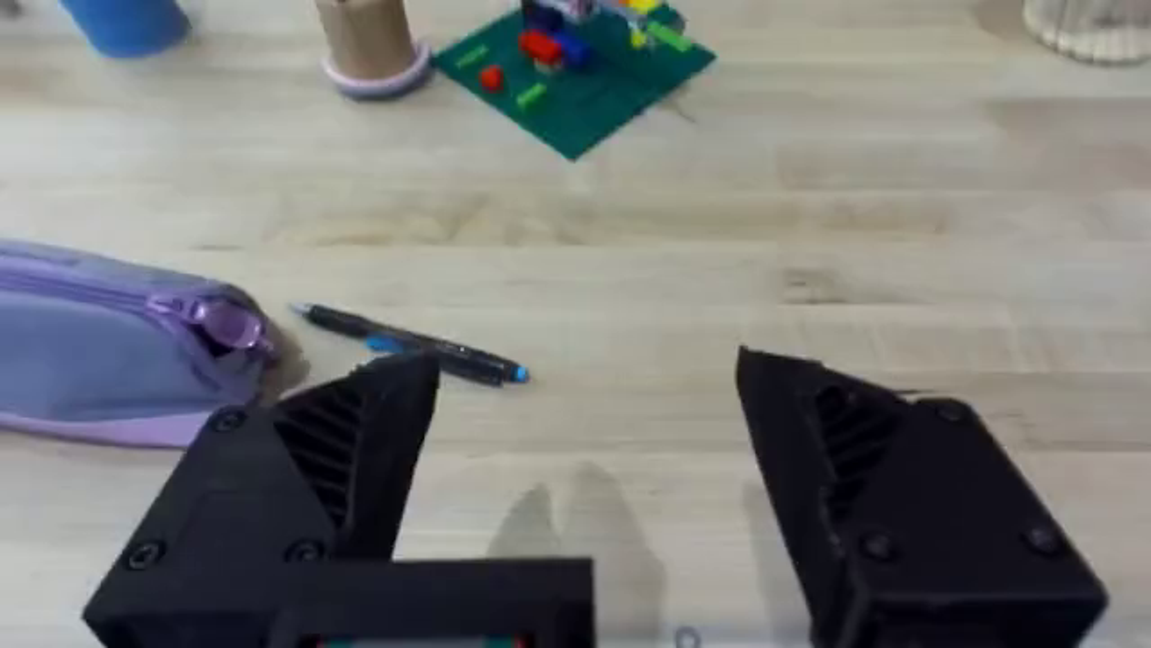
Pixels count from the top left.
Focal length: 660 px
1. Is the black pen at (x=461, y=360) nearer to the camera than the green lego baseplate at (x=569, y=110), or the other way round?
The black pen
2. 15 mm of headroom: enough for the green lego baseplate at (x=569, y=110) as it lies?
No
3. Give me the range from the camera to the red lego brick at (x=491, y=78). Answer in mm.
482 mm
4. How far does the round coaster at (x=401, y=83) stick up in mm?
16 mm
